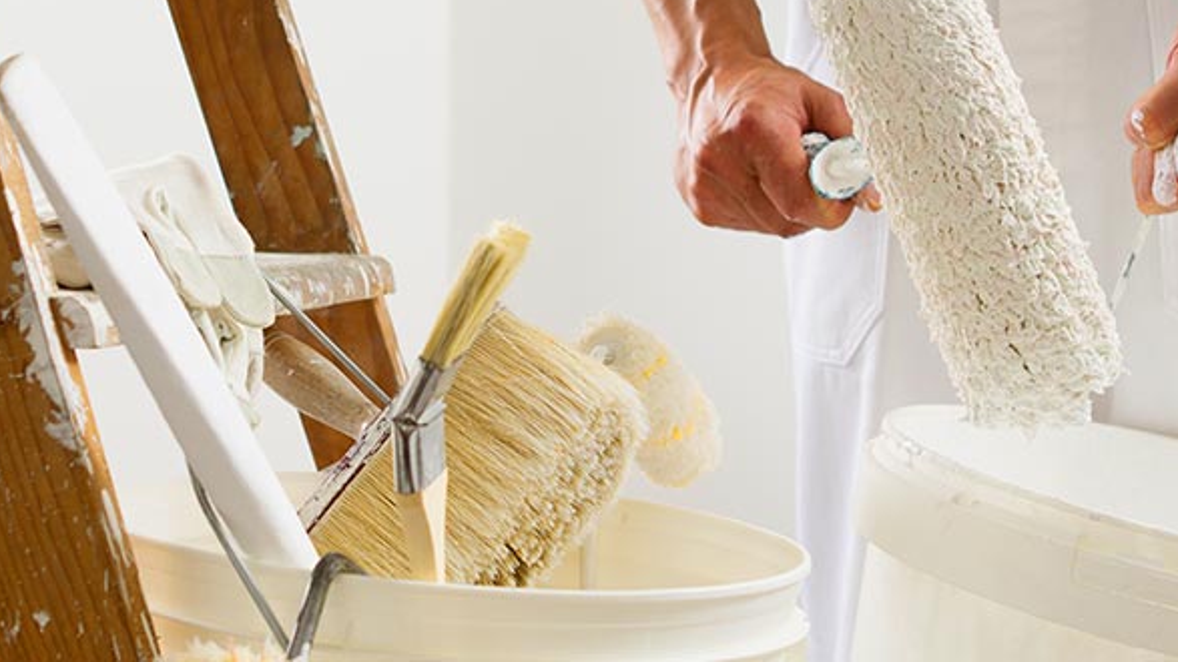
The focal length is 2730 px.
Quick one: depth of the metal roller rod at <239, 564> (feet)? Tell me briefly.
4.0 ft, roughly.
Estimate the distance from the camera to the bucket rim at <560, 594>. I need it in feet. Tell me briefly.
Maybe 4.1 ft.
Give an estimate of the overall length of the bucket rim at <560, 594>. I need it in feet. Tell me briefly.
Best guess, 1.1 ft.
